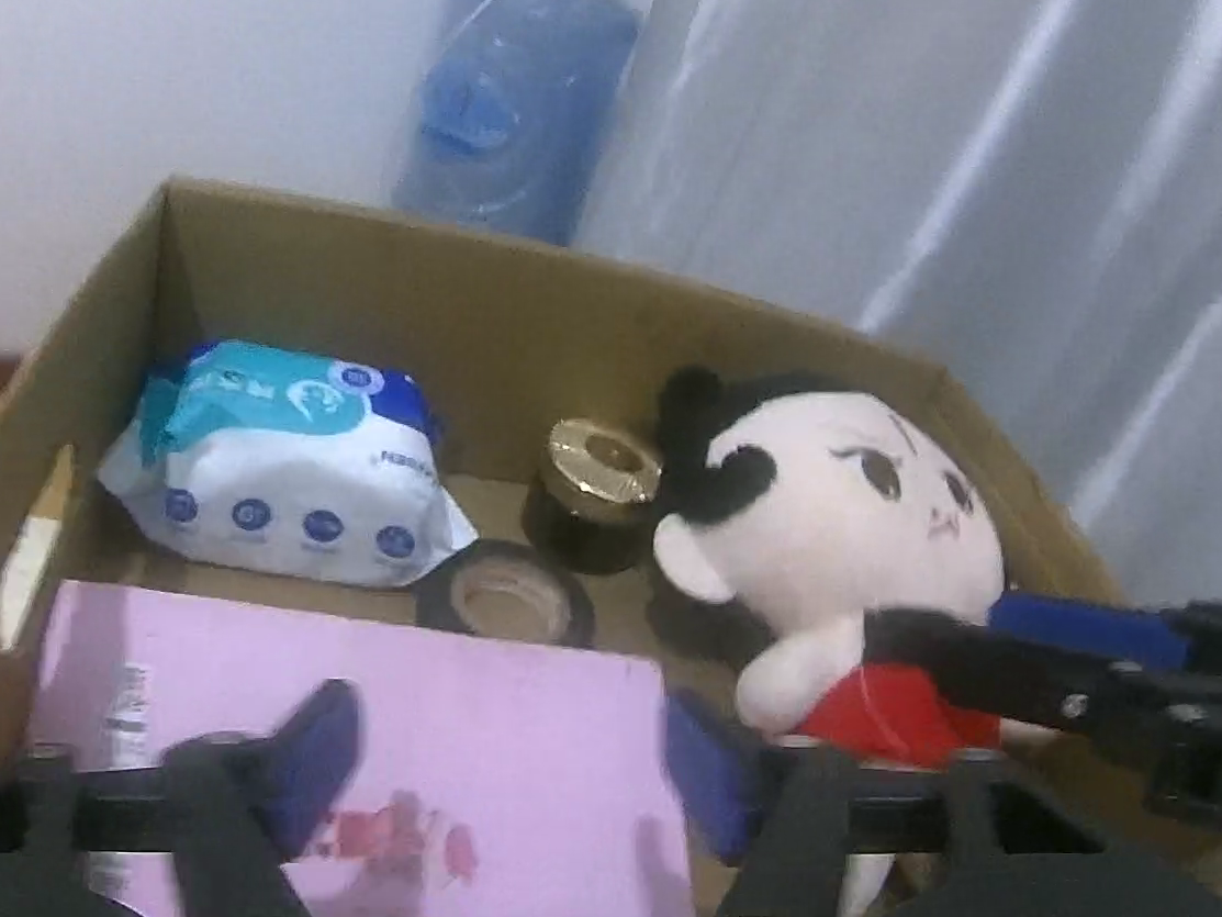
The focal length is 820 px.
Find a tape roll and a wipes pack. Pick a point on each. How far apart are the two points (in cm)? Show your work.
Tape roll: pixel (494, 588), depth ~ 30.6 cm
Wipes pack: pixel (262, 459), depth ~ 26.8 cm
Offset across the image ~ 9.0 cm
Depth offset = 30.6 - 26.8 = 3.8 cm
Straight-line distance = sqrt(offset across the image**2 + depth offset**2) = sqrt(9.0**2 + 3.8**2) = 9.8 cm
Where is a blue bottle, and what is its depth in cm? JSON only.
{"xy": [524, 77], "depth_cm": 83.1}
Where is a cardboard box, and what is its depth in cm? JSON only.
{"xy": [518, 339], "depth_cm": 32.1}
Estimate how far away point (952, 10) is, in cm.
37.3
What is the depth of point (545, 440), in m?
0.35
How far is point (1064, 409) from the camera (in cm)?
38.8
